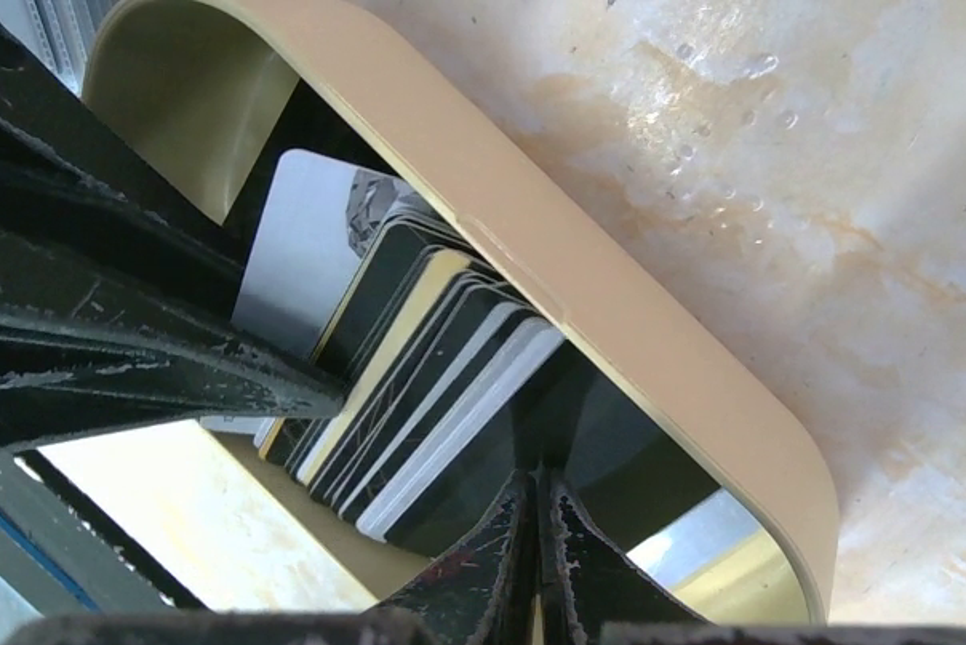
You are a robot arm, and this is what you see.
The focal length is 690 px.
the beige tray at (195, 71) left-right offset relative to the gripper: left by 7.5cm
the beige tray approach depth from the jaw tips: 7.0cm
